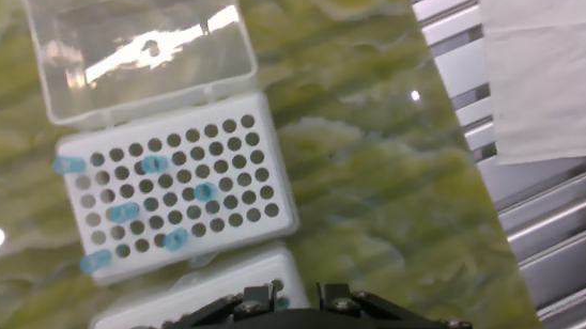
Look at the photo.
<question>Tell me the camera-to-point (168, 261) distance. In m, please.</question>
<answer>0.271</answer>
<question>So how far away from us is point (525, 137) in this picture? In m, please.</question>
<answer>0.334</answer>
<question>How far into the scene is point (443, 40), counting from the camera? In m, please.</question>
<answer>0.329</answer>
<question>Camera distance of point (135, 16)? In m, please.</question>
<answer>0.318</answer>
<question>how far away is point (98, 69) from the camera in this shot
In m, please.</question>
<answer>0.318</answer>
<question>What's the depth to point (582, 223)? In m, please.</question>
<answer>0.340</answer>
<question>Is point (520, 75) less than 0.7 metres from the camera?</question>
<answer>yes</answer>
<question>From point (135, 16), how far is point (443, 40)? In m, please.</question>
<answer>0.206</answer>
